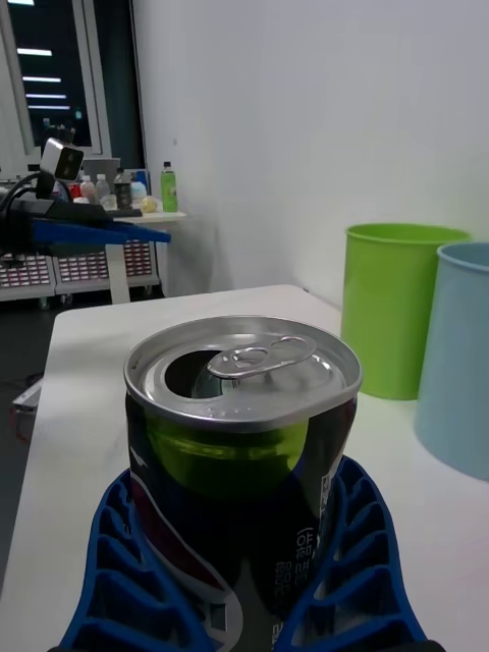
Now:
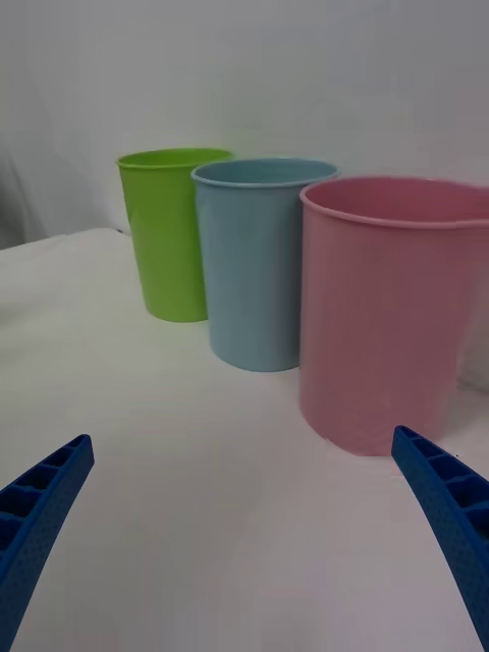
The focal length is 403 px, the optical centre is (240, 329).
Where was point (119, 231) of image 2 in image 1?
[305, 290]
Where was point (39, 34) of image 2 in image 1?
[269, 118]
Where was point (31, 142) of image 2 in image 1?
[237, 204]
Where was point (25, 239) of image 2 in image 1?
[210, 286]
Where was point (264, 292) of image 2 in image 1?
out of view
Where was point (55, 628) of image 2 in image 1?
out of view
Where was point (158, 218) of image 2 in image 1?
[380, 289]
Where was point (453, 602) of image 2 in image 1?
out of view
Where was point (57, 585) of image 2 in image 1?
out of view
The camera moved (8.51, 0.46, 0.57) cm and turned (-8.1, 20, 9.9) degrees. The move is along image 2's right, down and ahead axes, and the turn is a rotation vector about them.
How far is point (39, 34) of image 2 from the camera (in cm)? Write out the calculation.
Match in image 1: (269, 118)
Lens distortion: too large to triangulate
Depth by eye ≈ 95.2 cm
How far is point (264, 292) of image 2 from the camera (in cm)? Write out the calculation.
Match in image 1: out of view, so can't triangulate
Depth by eye ≈ 43.1 cm
